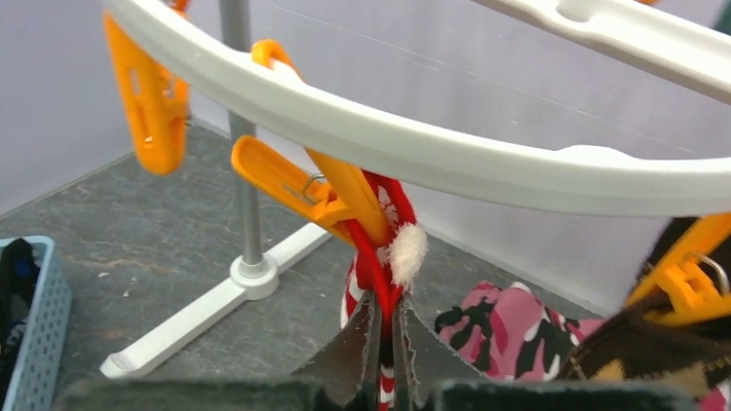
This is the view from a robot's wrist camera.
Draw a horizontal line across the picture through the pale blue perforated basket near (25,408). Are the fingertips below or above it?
above
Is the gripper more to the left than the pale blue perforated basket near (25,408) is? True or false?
false
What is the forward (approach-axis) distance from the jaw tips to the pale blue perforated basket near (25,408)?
4.7 centimetres
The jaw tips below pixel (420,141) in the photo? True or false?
true
